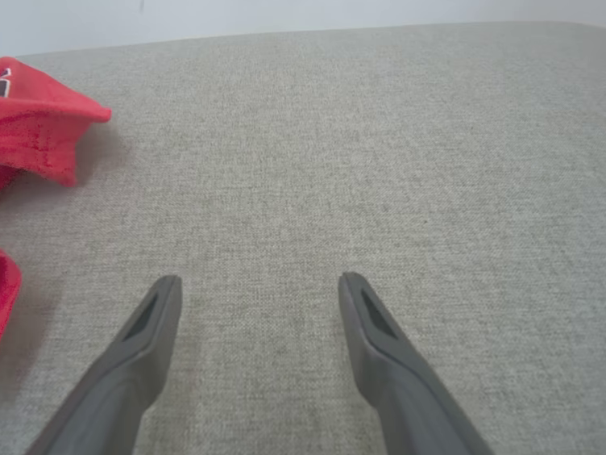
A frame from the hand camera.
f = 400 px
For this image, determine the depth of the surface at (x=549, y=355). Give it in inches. 4.7 in
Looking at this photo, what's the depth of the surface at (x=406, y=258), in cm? 14.4 cm
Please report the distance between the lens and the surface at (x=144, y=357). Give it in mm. 77 mm
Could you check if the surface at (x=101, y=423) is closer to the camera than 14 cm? yep
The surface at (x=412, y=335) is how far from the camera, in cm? 12.2 cm
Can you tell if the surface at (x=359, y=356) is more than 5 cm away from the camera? yep
